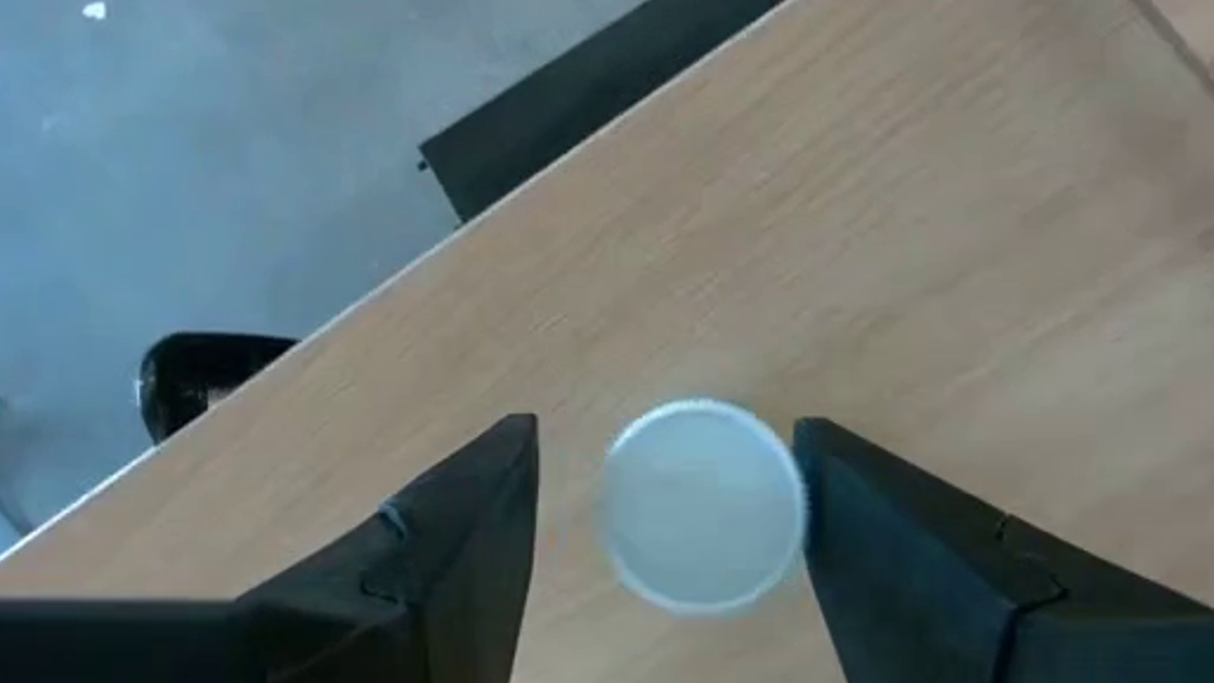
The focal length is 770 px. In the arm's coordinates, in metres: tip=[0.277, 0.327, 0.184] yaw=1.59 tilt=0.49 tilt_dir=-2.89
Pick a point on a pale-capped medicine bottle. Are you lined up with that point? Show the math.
Pale-capped medicine bottle: pixel (705, 502)
Spot straight below the gripper: (680, 454)
Gap right in the image: about 0.004 m
Gap up in the image: about -0.005 m
Image right, in the arm's axes = (cos(yaw), sin(yaw)) = (cos(1.59), sin(1.59)) = (-0.019, 1.000)
Image up, in the arm's axes = (-sin(yaw), cos(yaw)) = (-1.000, -0.019)
Move = gap right * image right + gap up * image up = 0.004 * (-0.019, 1.000) + (-0.005) * (-1.000, -0.019) = (0.005, 0.004) m
Target = tip + move = (0.277, 0.327) + (0.005, 0.004) = (0.282, 0.331) m
Distance to move = sqrt(0.005^2 + 0.004^2) = 0.006 m
Lined up (within 0.02 m)? 0.006 < 0.02, so yes
